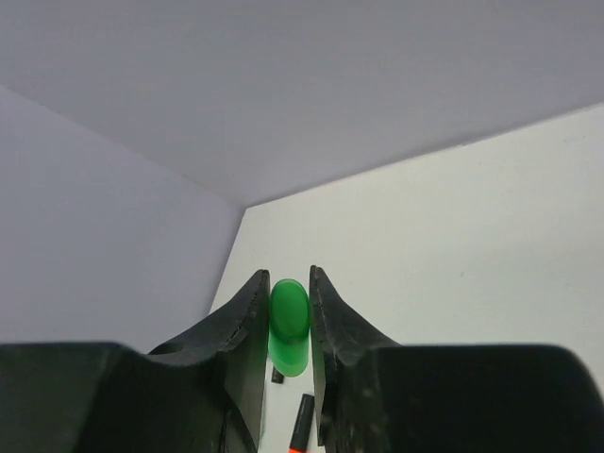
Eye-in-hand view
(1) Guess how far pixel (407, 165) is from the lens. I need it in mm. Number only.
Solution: 598
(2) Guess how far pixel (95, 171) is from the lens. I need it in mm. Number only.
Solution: 797
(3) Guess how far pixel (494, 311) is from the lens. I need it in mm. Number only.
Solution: 391
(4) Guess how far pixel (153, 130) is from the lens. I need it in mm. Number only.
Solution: 737
